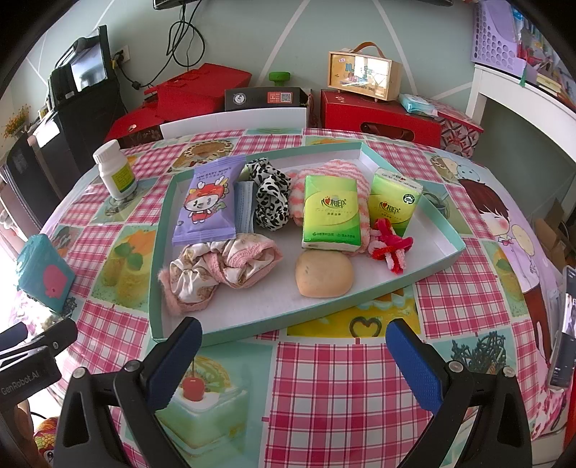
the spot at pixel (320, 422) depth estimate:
12.0 cm
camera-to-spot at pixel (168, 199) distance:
24.2 cm
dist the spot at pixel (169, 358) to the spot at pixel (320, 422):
11.5 cm
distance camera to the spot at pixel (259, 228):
23.0 cm
